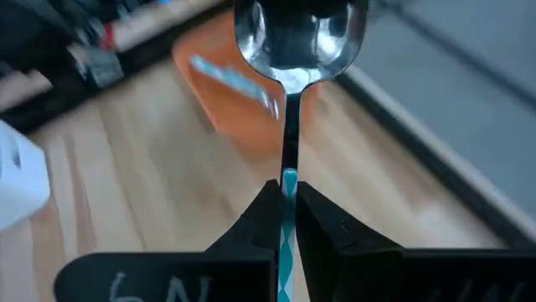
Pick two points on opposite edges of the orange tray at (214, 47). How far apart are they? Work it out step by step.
Physical size ~ 22.1 cm
Opposite edges: (195, 29), (276, 149)
Size in the image = sqrt((276 - 195)**2 + (149 - 29)**2) = 145 px
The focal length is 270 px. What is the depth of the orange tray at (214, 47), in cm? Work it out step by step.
Depth = focal length * physical size / size in the image = 270 * 22.1 / 145 = 41.2 cm
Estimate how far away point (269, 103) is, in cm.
40.0
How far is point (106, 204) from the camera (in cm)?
38.3
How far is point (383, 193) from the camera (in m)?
0.33
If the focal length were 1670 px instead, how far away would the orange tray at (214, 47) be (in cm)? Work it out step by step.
Depth = focal length * physical size / size in the image = 1670 * 22.1 / 145 = 254.5 cm
